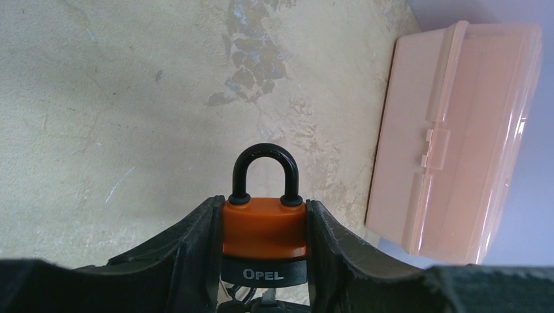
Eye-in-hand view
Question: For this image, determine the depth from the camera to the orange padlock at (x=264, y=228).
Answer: Close to 132 mm.

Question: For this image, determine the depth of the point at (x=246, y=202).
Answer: Close to 136 mm.

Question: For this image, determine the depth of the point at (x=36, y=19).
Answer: Close to 178 mm.

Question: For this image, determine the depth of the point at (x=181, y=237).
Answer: Close to 89 mm.

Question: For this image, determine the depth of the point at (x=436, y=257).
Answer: Close to 509 mm.

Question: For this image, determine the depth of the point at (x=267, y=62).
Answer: Close to 323 mm.

